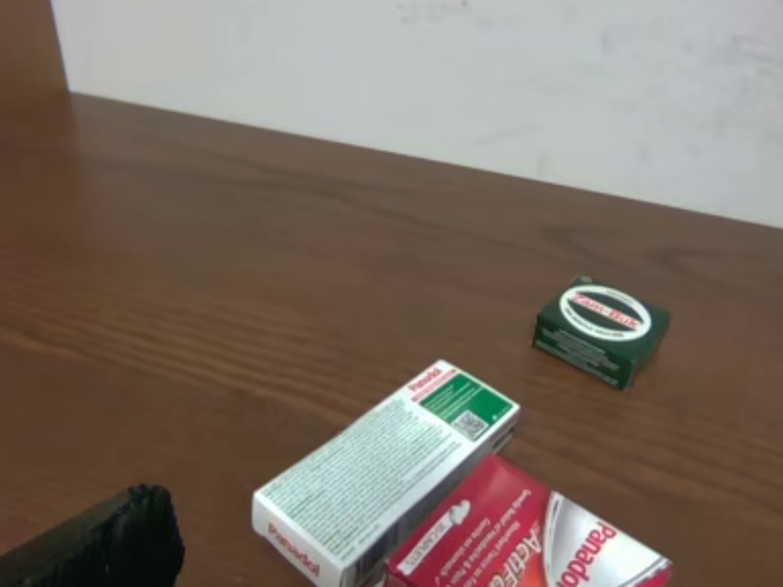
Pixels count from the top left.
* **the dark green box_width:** 7 centimeters
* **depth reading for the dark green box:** 38 centimeters
